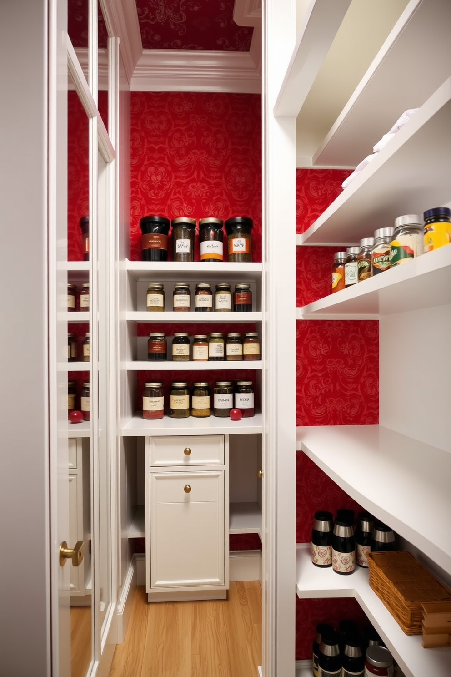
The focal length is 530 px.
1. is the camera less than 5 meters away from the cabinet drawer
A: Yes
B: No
A
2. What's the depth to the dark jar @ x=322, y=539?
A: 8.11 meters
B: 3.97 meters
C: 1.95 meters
C
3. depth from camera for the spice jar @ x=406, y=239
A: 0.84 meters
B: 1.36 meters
B
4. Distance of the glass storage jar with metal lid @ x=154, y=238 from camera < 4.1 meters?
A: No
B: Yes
B
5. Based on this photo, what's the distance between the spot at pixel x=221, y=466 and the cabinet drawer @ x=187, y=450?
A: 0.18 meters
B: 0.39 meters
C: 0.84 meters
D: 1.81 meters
A
